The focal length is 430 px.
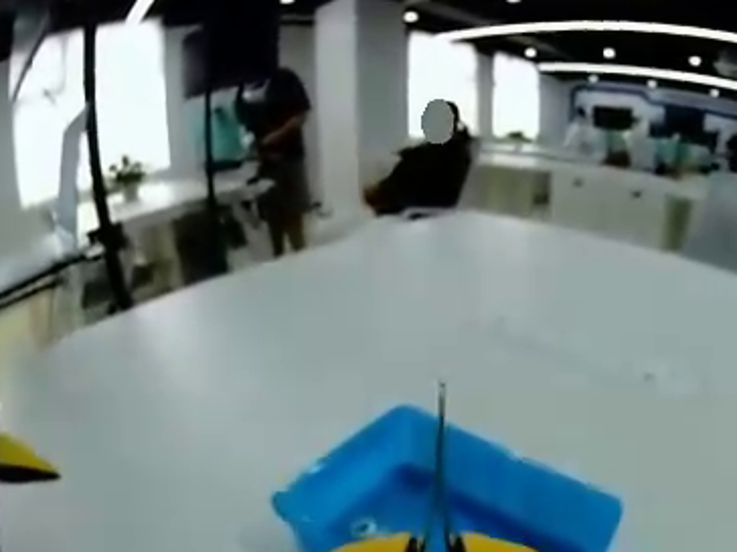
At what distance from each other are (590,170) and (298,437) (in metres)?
2.62

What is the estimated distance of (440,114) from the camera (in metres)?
1.88

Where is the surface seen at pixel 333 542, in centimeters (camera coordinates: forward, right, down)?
(19.1, -2.3, 13.7)

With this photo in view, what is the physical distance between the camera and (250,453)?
0.33m

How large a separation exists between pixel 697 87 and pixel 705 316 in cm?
525.6

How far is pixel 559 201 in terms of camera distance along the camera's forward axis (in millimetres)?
2564

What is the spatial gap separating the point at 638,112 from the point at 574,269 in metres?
5.01

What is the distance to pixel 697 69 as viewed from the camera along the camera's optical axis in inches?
141.42

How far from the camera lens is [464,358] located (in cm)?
44.7

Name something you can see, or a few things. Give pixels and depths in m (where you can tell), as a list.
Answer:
- container [490,504]: 0.248 m
- washer [361,526]: 0.249 m
- tweezers [440,453]

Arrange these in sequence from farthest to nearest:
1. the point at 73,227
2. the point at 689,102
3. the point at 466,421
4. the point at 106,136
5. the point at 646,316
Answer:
1. the point at 689,102
2. the point at 106,136
3. the point at 73,227
4. the point at 646,316
5. the point at 466,421

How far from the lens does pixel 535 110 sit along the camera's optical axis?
515.7 centimetres

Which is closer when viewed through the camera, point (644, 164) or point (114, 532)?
point (114, 532)

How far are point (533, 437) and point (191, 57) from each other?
2.08 m

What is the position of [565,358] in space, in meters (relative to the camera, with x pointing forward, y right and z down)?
(0.431, 0.216, 0.089)

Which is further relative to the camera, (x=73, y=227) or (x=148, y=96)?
(x=148, y=96)

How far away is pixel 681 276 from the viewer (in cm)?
65.7

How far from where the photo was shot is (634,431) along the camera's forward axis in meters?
0.30
